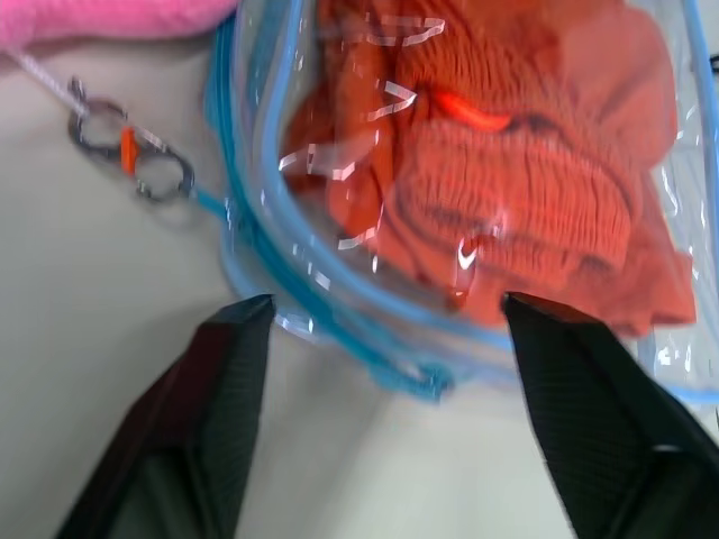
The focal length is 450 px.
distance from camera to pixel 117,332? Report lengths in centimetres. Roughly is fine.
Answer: Looks like 11 centimetres.
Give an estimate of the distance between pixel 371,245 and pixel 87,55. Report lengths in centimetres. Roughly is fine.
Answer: approx 10 centimetres
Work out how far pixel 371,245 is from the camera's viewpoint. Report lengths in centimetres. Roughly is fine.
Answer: Approximately 11 centimetres.
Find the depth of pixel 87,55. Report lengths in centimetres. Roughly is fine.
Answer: Estimated at 13 centimetres.
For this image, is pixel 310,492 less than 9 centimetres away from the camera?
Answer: no
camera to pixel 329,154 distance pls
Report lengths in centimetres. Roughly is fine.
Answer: Estimated at 11 centimetres.
